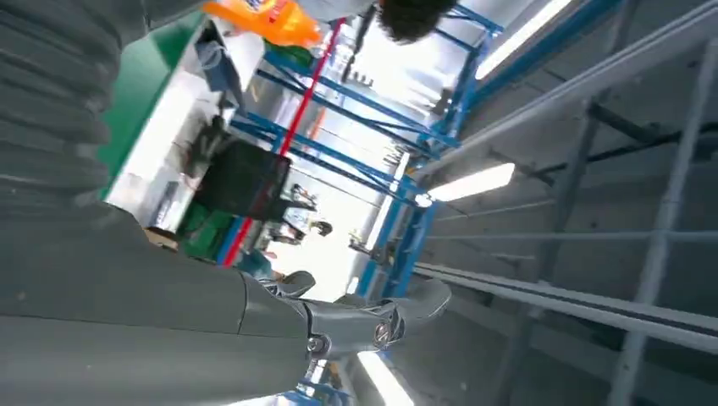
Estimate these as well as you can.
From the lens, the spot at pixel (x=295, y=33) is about 26.5 inches away.
